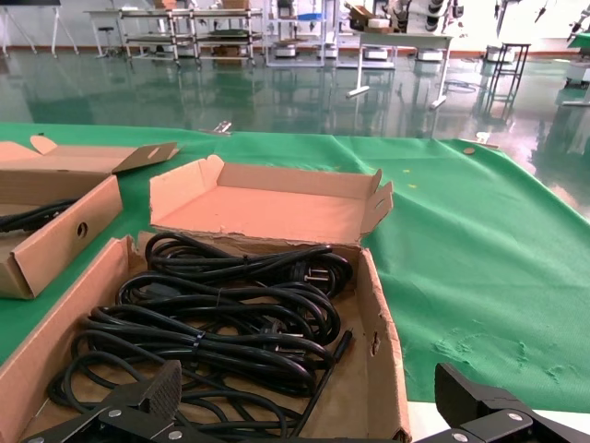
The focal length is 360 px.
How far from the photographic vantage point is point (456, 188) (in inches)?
20.64

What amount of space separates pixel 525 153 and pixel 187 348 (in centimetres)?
287.7

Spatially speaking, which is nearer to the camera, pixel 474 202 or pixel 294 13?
pixel 474 202

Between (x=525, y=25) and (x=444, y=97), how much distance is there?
44.88 inches

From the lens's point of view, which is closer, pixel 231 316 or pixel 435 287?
pixel 231 316

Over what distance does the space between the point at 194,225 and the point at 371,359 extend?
0.25 m

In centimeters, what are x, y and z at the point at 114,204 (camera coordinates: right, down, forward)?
(-23.3, -2.4, 46.1)

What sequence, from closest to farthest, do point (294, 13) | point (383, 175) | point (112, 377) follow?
point (112, 377), point (383, 175), point (294, 13)

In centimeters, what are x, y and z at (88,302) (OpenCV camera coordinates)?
(-17.3, 6.6, 29.8)

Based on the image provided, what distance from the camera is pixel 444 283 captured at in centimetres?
35.3

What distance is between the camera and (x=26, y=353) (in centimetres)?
23.2

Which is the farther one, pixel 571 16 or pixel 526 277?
pixel 571 16

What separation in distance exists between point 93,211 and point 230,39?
16.427ft

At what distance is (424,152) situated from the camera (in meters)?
0.64

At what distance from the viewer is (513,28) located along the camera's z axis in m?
3.67

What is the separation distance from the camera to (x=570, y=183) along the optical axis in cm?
210.9

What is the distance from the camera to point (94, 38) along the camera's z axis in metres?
5.45

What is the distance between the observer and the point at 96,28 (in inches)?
209.22

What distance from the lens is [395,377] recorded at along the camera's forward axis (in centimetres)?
19.9

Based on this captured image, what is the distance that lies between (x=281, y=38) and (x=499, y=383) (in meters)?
5.31

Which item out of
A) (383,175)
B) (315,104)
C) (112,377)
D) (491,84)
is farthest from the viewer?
(491,84)

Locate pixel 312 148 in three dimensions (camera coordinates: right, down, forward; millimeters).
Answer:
(30, -137, 663)

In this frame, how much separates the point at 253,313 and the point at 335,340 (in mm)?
69
